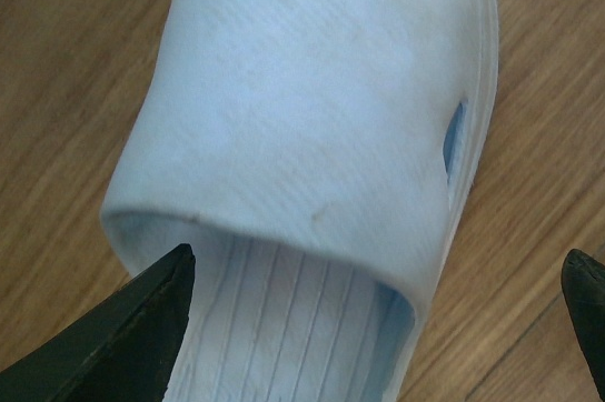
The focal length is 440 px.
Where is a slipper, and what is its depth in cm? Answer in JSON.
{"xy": [308, 112], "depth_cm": 9.4}
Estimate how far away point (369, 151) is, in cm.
9.6
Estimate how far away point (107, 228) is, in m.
0.10
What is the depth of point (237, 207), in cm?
8.8
